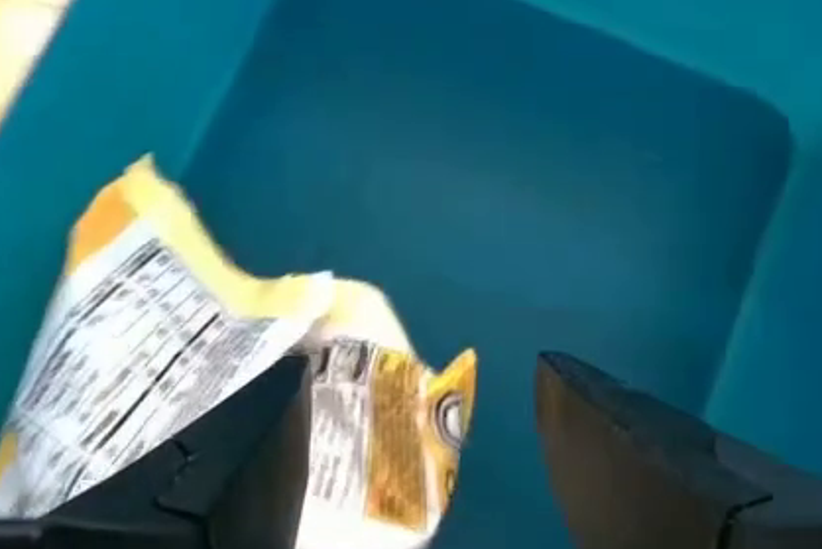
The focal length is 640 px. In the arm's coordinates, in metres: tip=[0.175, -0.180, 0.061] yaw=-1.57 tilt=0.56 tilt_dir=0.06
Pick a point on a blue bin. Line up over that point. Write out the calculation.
Blue bin: pixel (535, 185)
Spot straight below the gripper: (430, 393)
Gap right in the image ≈ 0.034 m
Gap up in the image ≈ 0.062 m
Image right, in the arm's axes = (cos(yaw), sin(yaw)) = (cos(-1.57), sin(-1.57)) = (0.001, -1.000)
Image up, in the arm's axes = (-sin(yaw), cos(yaw)) = (1.000, 0.001)
Move = gap right × image right + gap up × image up = 0.034 × (0.001, -1.000) + 0.062 × (1.000, 0.001) = (0.062, -0.034) m
New position = tip + move = (0.175, -0.180) + (0.062, -0.034) = (0.237, -0.214) m
Distance to move = √(0.062² + (-0.034)²) = 0.071 m
Lined up already (within 0.02 m)? 0.071 ≥ 0.02, so no
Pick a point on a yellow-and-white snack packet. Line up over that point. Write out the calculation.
Yellow-and-white snack packet: pixel (144, 382)
Spot straight below the gripper: (430, 393)
Gap right in the image ≈ -0.061 m
Gap up in the image ≈ 0.002 m
Image right, in the arm's axes = (cos(yaw), sin(yaw)) = (cos(-1.57), sin(-1.57)) = (0.001, -1.000)
Image up, in the arm's axes = (-sin(yaw), cos(yaw)) = (1.000, 0.001)
Move = gap right × image right + gap up × image up = -0.061 × (0.001, -1.000) + 0.002 × (1.000, 0.001) = (0.002, 0.061) m
New position = tip + move = (0.175, -0.180) + (0.002, 0.061) = (0.177, -0.119) m
Distance to move = √(0.002² + 0.061²) = 0.061 m
Lined up already (within 0.02 m)? 0.061 ≥ 0.02, so no
